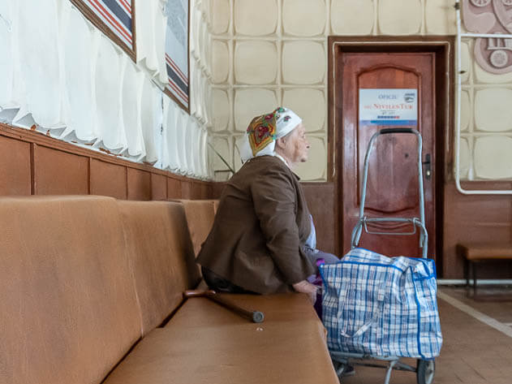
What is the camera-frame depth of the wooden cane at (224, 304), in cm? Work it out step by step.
Opposite edges: (185, 290), (264, 319)
True size across the view: about 29.3 cm
Size in the image = sqrt((264 - 185)^2 + (319 - 290)^2) = 84 px
Focal length: about 650 px
Depth = focal length * true size / size in the image = 650 * 29.3 / 84 = 226.7 cm
